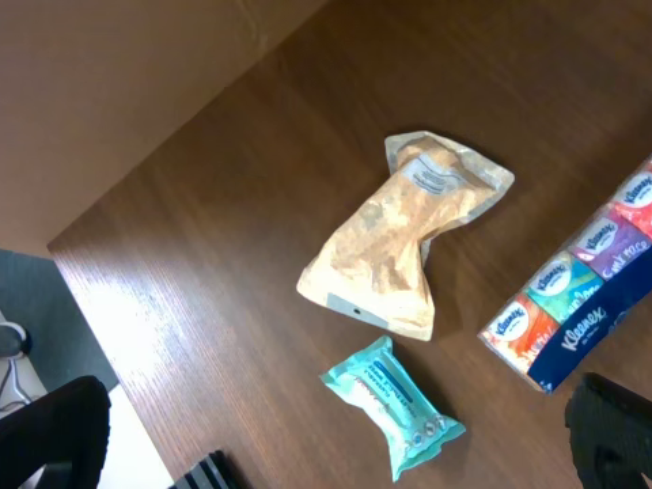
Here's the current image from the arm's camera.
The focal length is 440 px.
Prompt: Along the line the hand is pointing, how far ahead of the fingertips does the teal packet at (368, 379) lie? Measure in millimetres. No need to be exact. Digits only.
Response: 241

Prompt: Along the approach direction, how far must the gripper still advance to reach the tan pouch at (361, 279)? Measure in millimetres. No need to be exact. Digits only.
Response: 317

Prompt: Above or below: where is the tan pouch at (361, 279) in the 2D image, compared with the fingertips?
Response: Above

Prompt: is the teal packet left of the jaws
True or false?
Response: False

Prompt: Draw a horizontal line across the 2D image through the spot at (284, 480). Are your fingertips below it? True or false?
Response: False

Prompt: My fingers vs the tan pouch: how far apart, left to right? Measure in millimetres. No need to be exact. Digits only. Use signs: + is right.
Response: 6

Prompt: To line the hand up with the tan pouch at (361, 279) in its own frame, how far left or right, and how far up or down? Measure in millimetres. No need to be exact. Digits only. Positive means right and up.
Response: [6, -155]

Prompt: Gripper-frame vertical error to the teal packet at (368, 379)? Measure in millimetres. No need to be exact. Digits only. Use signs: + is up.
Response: -219

